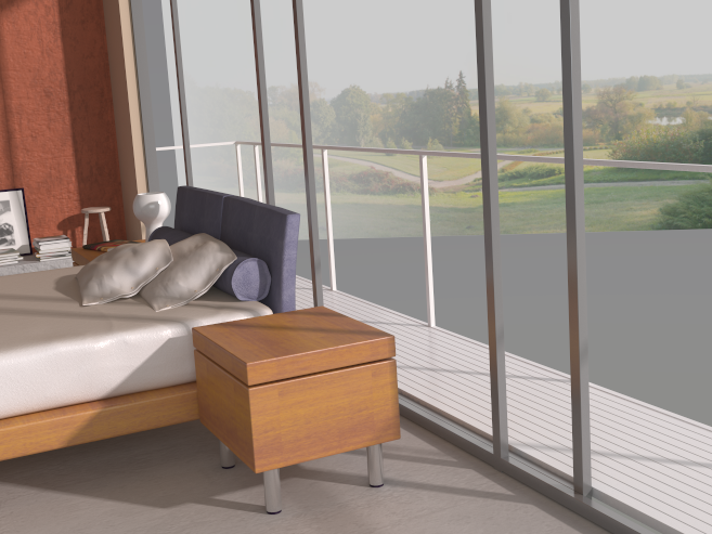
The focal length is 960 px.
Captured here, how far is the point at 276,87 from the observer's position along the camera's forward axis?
81.3ft

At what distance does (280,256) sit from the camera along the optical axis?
410 centimetres

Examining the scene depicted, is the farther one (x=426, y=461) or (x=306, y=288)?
(x=306, y=288)

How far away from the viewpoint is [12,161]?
25.8 ft

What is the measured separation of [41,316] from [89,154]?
430cm

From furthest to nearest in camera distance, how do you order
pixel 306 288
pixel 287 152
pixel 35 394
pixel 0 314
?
pixel 287 152
pixel 306 288
pixel 0 314
pixel 35 394

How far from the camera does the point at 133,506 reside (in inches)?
138

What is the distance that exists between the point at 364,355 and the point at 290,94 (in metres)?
21.9

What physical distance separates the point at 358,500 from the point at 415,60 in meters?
21.3

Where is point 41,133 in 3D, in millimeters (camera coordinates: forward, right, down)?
(7941, -2603, -1105)

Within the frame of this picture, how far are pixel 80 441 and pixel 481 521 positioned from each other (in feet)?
5.03

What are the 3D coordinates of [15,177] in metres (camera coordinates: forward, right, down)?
(7.89, -2.80, -0.74)

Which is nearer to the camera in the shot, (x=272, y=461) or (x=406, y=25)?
(x=272, y=461)

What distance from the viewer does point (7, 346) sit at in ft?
11.9

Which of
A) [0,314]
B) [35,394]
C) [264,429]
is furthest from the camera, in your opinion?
[0,314]

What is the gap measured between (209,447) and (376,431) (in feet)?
3.01

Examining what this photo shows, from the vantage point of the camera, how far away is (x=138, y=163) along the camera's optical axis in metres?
7.75

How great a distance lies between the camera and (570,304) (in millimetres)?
3136

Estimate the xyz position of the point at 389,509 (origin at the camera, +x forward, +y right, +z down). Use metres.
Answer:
(3.34, 0.12, 0.84)

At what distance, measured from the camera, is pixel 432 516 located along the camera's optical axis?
3266 millimetres

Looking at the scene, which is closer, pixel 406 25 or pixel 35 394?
pixel 35 394

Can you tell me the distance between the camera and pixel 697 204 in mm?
22950

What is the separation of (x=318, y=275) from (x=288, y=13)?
20.4 metres
